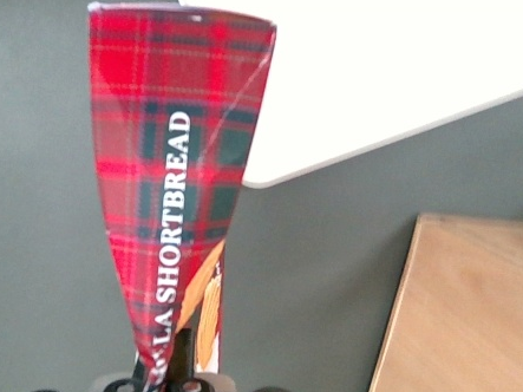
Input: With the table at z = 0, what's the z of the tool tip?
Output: 29.4 cm
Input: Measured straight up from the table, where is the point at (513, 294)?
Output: 13.9 cm
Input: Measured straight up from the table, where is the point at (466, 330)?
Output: 10.8 cm
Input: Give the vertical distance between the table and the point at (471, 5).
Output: 0.0 cm
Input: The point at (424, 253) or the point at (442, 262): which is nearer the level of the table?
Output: the point at (424, 253)
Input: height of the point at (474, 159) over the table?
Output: 0.0 cm
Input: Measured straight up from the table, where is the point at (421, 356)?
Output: 6.8 cm
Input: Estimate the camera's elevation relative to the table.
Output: 43.3 cm
